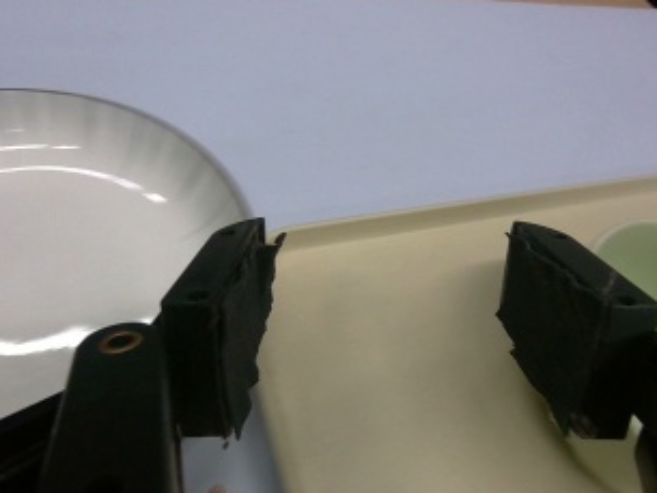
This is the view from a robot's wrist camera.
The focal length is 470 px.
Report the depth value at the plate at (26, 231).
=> About 20.1 cm.
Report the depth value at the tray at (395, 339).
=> About 20.9 cm.
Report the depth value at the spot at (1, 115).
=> About 20.7 cm.
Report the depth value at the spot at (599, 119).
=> About 35.6 cm.
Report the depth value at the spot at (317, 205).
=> About 24.8 cm.
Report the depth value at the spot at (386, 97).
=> About 31.2 cm.
